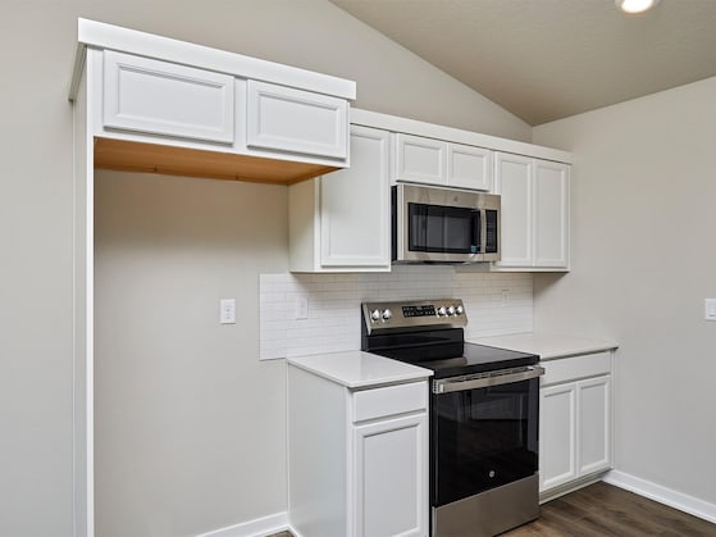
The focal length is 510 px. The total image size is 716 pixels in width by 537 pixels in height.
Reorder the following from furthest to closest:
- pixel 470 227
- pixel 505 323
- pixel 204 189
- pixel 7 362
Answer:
pixel 505 323
pixel 470 227
pixel 204 189
pixel 7 362

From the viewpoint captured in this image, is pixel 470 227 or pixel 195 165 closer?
pixel 195 165

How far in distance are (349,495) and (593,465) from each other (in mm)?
1753

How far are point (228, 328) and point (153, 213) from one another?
0.65 metres

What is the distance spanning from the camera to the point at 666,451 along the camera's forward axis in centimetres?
298

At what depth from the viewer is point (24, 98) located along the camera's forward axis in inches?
76.4

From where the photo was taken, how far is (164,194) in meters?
2.27

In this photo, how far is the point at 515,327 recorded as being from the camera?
11.8ft

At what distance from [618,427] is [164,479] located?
2663 millimetres

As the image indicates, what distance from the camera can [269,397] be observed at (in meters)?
2.57

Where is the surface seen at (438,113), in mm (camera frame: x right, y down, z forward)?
(505, -974, 3202)

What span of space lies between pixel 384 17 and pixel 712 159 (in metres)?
1.93

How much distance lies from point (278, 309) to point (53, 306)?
1.01 metres

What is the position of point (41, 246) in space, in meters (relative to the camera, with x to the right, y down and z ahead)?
(-1.26, -0.09, 1.97)

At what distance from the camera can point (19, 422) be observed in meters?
1.94

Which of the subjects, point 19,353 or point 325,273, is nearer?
point 19,353

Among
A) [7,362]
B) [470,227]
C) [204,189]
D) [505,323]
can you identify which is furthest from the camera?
[505,323]

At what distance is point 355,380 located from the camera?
6.98ft

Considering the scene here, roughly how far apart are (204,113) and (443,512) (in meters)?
2.00

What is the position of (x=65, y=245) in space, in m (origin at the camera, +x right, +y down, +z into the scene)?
(-1.19, -0.09, 2.01)

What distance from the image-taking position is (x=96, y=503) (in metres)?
2.13

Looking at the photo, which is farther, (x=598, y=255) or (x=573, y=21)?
(x=598, y=255)

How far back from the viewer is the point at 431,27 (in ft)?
9.24
